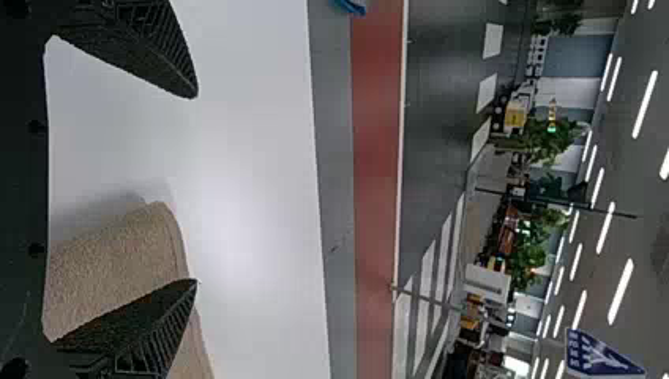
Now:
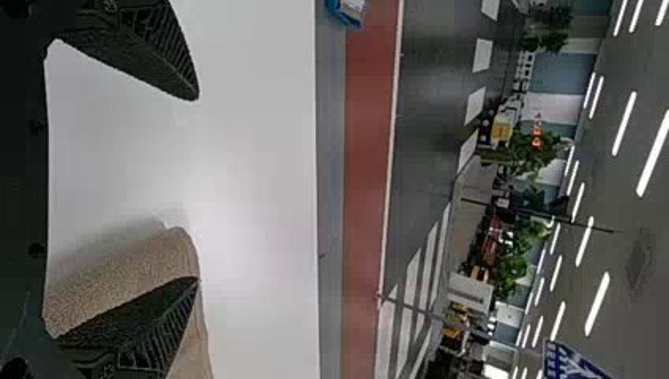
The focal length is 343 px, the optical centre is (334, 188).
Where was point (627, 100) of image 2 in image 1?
[647, 80]
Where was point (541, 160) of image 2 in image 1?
[558, 146]
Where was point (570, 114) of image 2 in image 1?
[586, 98]
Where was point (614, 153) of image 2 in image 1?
[635, 136]
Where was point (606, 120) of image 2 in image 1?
[625, 103]
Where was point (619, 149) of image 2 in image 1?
[640, 131]
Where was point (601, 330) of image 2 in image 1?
[626, 318]
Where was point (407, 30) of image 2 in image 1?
[414, 18]
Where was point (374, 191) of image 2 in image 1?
[385, 183]
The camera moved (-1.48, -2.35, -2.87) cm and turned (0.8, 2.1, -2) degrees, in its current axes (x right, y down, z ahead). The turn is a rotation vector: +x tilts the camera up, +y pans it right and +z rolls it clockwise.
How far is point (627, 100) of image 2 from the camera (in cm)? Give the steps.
In image 1: (647, 80)
Lens distortion: small
Without the rotation = (647, 80) rotated by (-0.8, -2.1, 2) degrees = (627, 99)
Parallax in y = 99 − 100 = -1 px, too small to triangulate
Depth by eye ≈ 701.4 cm
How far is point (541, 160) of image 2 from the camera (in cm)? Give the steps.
In image 1: (558, 146)
Lens distortion: small
Without the rotation = (558, 146) rotated by (-0.8, -2.1, 2) degrees = (541, 159)
Parallax in y = 159 − 160 = -1 px, too small to triangulate
Depth by eye ≈ 814.3 cm
